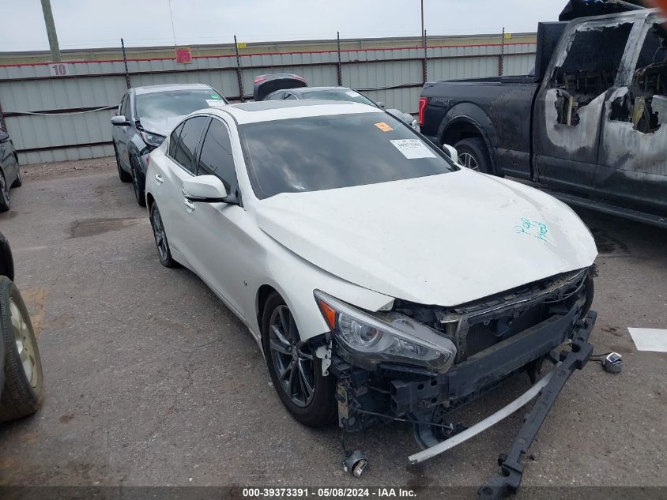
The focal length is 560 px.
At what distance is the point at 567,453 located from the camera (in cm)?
281

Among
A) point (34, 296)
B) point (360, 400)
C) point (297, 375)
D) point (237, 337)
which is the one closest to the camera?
point (360, 400)

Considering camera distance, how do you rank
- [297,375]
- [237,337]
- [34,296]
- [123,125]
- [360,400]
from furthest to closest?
[123,125]
[34,296]
[237,337]
[297,375]
[360,400]

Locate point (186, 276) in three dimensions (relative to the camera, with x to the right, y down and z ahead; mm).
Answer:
(-1469, 260, 5557)

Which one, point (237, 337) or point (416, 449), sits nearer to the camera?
point (416, 449)

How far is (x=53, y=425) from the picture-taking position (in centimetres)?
329

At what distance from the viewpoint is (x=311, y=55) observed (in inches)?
625

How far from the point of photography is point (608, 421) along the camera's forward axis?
3030 mm

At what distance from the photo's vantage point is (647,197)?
498cm

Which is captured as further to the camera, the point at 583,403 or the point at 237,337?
the point at 237,337

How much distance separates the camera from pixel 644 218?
16.2ft

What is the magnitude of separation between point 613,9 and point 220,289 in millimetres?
5078

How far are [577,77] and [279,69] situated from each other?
35.9ft

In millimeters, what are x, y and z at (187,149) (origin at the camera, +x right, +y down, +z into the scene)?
(-1240, -853, 4741)

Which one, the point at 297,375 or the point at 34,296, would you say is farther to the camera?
the point at 34,296

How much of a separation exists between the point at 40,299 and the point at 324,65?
41.0 feet

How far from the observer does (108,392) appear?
360 cm

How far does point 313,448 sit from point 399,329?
3.10 ft

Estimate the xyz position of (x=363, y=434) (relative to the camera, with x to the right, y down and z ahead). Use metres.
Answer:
(0.16, 1.00, 3.01)

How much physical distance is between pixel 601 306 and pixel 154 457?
3438mm

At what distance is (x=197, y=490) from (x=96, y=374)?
153 centimetres

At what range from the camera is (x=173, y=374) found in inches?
148

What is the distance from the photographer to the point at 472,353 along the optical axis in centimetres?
272
